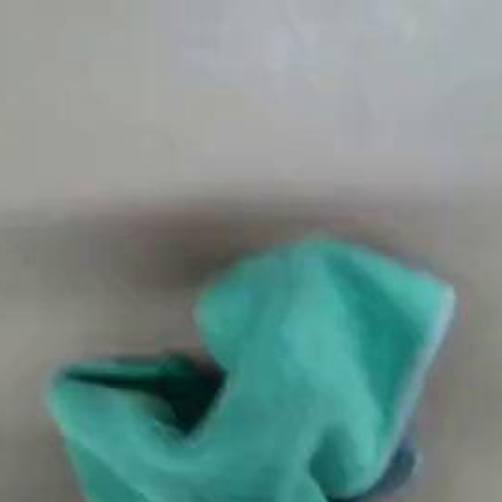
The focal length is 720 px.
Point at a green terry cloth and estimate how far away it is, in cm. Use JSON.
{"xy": [217, 465], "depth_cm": 21.1}
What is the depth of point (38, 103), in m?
0.228
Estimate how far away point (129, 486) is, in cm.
22.5
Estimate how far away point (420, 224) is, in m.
0.232
